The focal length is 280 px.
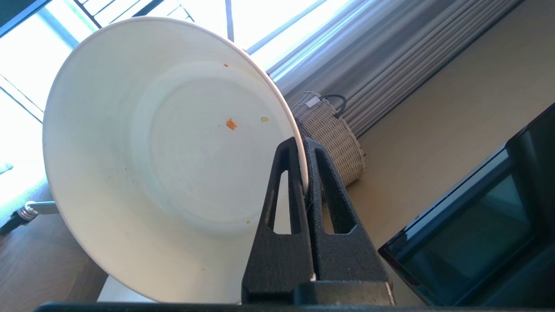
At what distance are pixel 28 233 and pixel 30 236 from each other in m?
0.01

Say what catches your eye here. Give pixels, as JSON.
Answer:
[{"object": "dish", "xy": [164, 147]}]

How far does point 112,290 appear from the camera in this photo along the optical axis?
0.85 m

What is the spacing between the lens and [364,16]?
1.22 m

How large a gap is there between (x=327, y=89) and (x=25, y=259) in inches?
50.02

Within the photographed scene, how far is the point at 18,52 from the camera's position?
4.701 feet

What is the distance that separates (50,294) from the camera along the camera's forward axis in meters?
0.91

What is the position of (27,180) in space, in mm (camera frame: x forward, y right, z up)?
(1174, -1061, -101)

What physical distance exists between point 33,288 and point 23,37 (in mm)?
1278

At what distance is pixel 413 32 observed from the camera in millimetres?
1250

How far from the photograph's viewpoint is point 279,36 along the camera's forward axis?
4.101 ft

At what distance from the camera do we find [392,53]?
124.9cm

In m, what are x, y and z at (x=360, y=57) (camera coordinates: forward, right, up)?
(1.238, 0.365, 0.441)

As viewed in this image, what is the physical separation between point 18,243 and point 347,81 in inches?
54.29

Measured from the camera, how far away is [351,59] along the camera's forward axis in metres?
1.24
